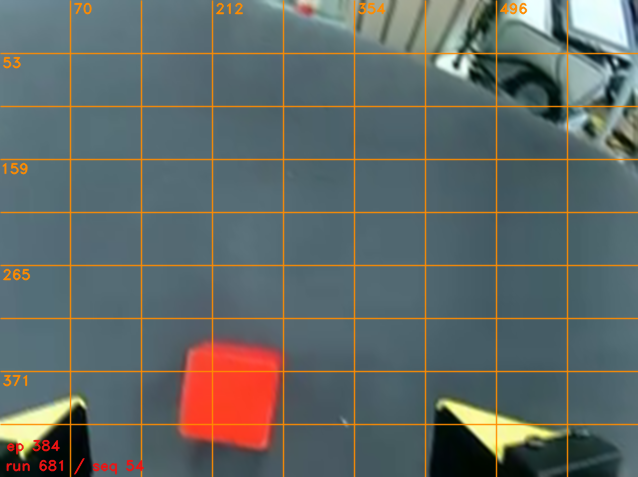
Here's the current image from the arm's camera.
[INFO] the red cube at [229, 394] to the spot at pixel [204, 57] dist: 0.14 m
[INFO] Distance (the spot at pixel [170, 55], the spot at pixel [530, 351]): 0.20 m
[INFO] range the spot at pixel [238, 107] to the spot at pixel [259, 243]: 0.06 m
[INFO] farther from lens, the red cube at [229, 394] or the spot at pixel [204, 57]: the spot at pixel [204, 57]
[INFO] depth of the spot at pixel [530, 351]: 0.18 m
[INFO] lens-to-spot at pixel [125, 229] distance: 0.18 m
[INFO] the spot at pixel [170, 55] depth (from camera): 0.20 m
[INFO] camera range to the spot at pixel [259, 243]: 0.18 m
